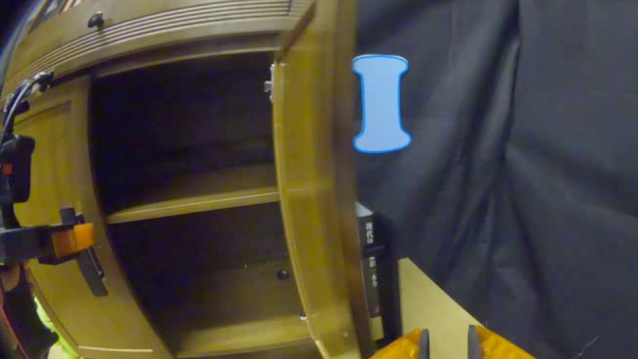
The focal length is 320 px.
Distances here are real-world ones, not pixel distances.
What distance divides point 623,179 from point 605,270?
302mm

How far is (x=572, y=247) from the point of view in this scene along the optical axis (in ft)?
2.20

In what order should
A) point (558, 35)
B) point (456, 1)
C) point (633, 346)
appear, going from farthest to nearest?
1. point (456, 1)
2. point (558, 35)
3. point (633, 346)

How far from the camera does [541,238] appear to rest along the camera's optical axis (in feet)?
2.64

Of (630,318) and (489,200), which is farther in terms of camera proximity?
(489,200)

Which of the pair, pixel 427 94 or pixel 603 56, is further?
pixel 427 94

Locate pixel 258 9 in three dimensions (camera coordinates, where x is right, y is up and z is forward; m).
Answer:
(-0.108, 0.256, 0.372)

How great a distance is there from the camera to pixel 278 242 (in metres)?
0.84

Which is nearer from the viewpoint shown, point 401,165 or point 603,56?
point 603,56

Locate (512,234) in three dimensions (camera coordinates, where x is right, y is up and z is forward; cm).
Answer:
(71.3, -23.8, 100.1)

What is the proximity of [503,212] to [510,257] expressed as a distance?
21.4 centimetres

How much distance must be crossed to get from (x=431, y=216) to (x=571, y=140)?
54.7cm

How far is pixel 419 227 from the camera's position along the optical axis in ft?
3.35

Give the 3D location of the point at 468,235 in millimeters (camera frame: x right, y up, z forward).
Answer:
(555, -243, 1067)

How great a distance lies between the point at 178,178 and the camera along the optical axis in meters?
0.60

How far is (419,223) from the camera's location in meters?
1.01

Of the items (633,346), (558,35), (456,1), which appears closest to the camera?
(633,346)

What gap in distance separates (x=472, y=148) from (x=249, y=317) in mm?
904

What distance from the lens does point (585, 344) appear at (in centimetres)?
58.5

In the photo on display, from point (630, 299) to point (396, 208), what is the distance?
2.608 feet

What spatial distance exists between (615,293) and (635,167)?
1.352 ft

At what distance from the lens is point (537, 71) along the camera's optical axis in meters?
0.79

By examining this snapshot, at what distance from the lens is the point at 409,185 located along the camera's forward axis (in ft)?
3.23
